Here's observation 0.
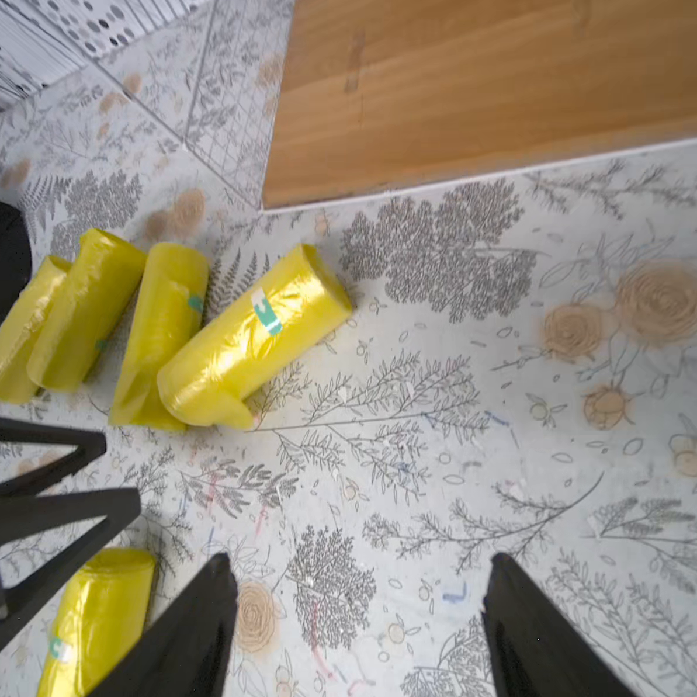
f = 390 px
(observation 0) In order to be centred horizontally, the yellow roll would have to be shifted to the right.
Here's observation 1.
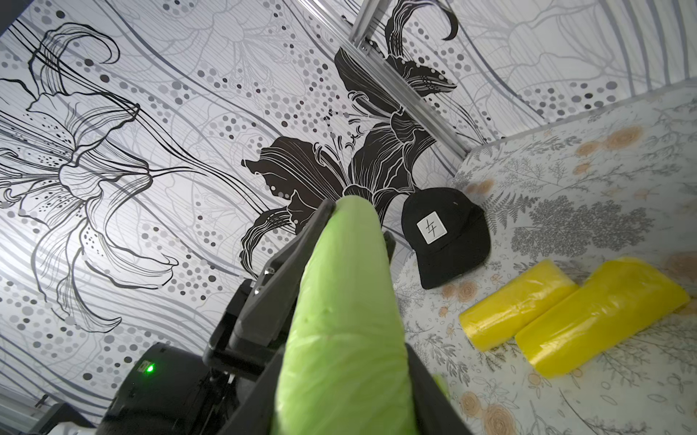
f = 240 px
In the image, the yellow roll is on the right.
